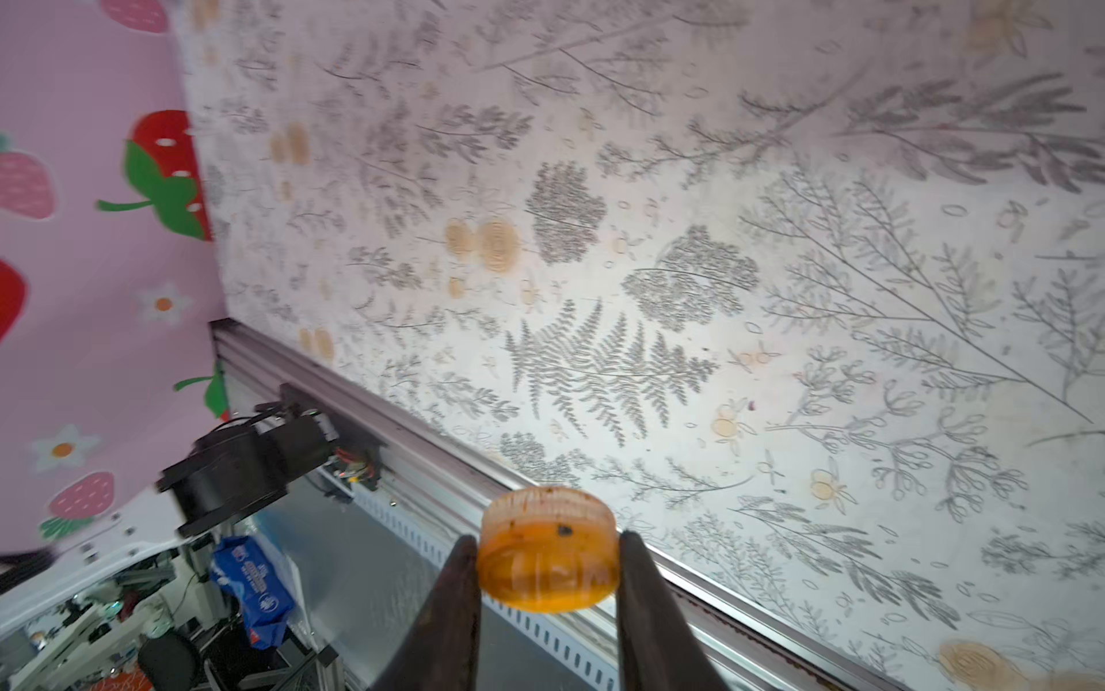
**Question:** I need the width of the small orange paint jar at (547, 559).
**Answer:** 1.2 inches

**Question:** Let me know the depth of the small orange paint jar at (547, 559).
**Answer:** 3.0 inches

